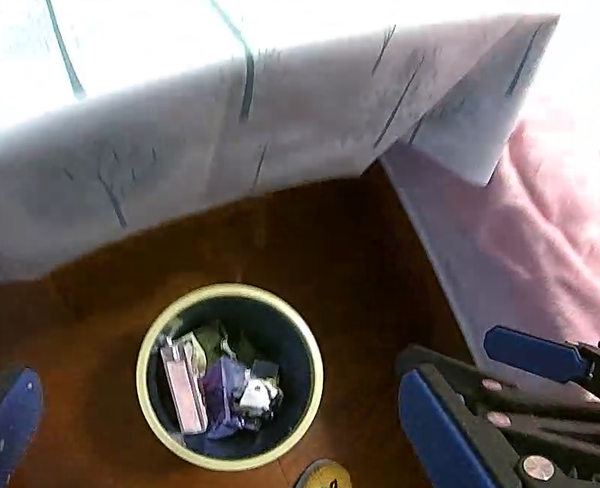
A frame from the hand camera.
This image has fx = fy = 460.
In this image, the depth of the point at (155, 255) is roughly 32 inches.
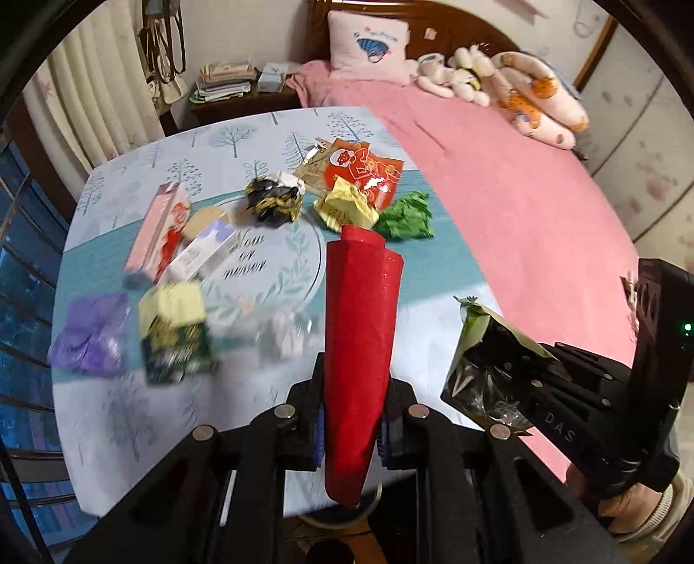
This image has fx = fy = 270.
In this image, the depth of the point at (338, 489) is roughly 3 inches.
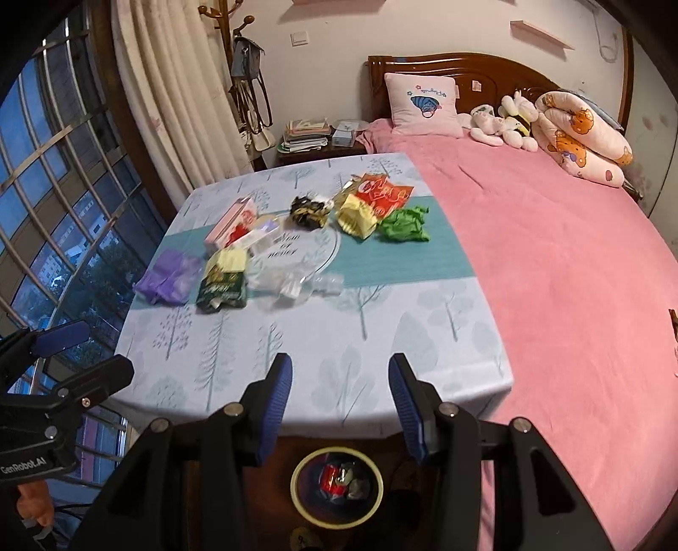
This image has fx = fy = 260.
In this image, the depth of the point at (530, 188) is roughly 29 inches.
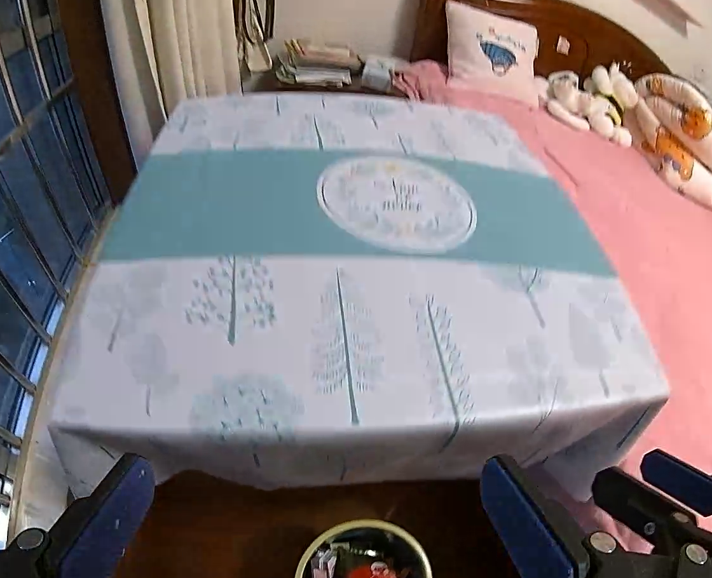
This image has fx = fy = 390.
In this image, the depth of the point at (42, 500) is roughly 17 inches.
